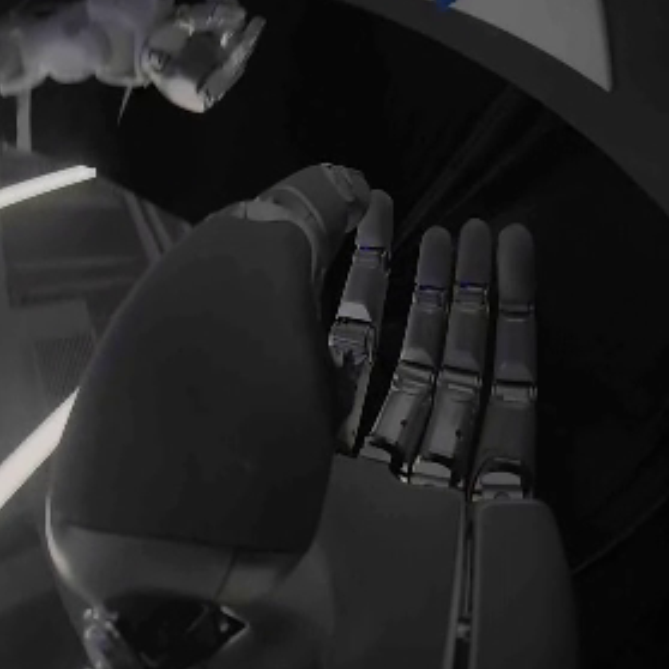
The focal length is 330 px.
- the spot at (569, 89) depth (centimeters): 22.6
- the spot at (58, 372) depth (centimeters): 184.6
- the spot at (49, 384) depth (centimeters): 174.4
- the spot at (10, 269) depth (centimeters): 167.2
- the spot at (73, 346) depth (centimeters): 201.5
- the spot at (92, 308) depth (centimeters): 223.6
